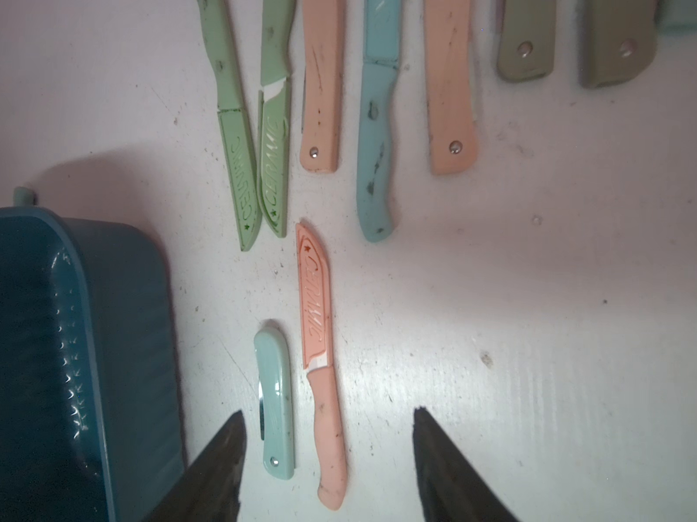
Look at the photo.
closer: the white counter at (561,317) or the peach sheathed knife at (315,306): The white counter.
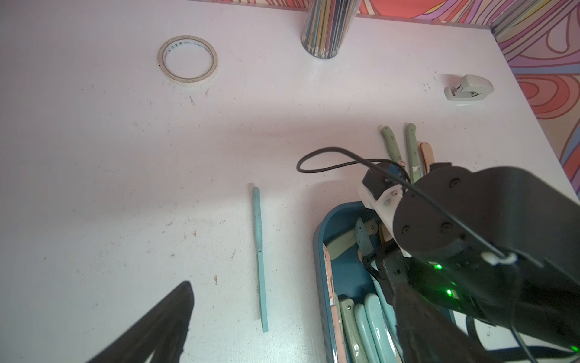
closer: the surface at (228,113) or the surface at (448,149): The surface at (228,113).
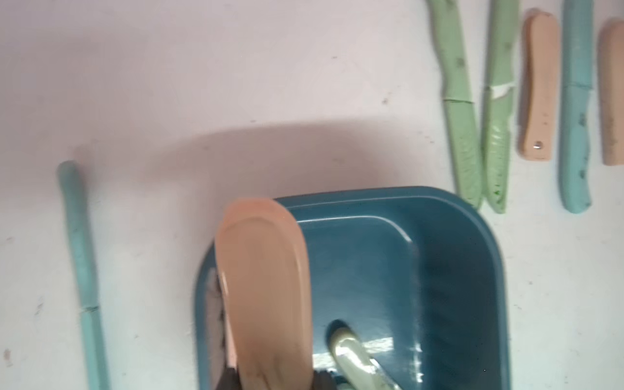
closer: the surface at (146,249) or the pink fruit knife at (263,301): The pink fruit knife at (263,301).
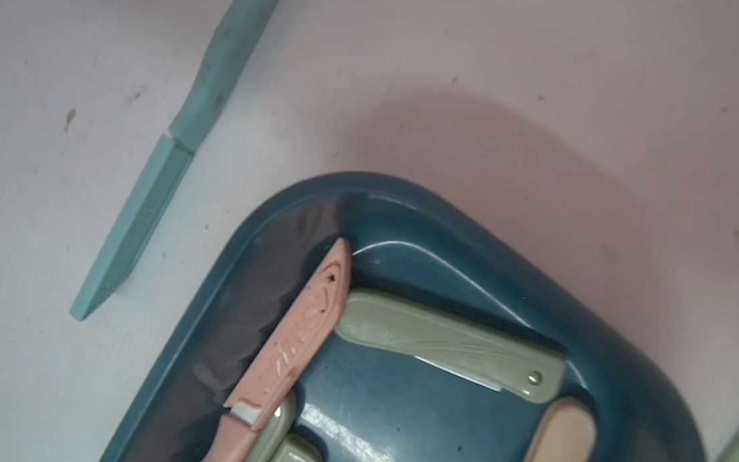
closer: the surface at (37,291) or the surface at (516,74): The surface at (516,74).
